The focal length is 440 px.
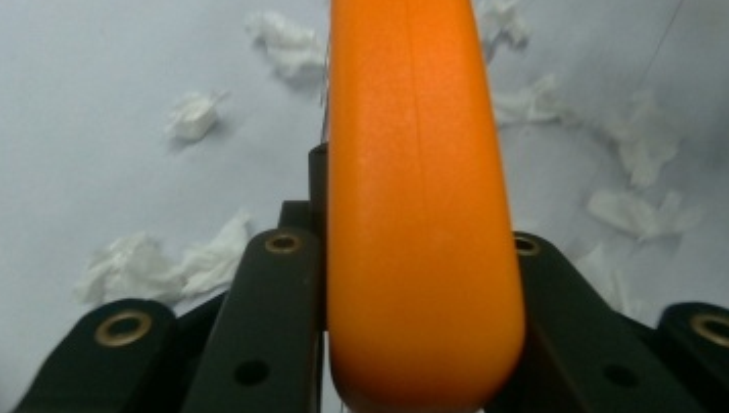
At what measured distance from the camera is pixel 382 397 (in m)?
0.065

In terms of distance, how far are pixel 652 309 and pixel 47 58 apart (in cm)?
36.5

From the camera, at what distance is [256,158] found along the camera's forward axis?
242 mm

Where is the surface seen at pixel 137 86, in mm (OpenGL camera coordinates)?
(-134, 71, -259)

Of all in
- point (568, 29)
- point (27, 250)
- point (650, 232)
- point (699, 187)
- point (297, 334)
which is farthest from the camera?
point (568, 29)

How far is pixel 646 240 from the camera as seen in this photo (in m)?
0.239

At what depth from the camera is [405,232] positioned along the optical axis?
0.070m

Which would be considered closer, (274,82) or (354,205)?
(354,205)

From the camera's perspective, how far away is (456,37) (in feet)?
0.280

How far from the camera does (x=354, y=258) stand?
69mm

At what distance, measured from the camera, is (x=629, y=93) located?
0.295 m

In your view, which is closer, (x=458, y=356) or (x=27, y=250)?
(x=458, y=356)

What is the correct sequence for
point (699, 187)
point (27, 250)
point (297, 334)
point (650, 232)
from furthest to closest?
point (699, 187) > point (650, 232) > point (27, 250) > point (297, 334)

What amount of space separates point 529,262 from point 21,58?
31.4 centimetres

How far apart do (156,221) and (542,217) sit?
0.658ft

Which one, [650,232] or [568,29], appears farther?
[568,29]

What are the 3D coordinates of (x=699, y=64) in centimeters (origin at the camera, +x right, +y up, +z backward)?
(23.1, 9.8, -31.6)

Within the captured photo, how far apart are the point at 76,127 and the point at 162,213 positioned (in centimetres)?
7.7

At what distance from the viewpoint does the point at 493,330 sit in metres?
0.065

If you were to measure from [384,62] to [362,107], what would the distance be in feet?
0.034

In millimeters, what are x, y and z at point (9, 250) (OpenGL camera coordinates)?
(-169, -21, -202)

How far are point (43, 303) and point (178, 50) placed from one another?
0.168m

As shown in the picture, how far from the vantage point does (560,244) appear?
0.234 metres
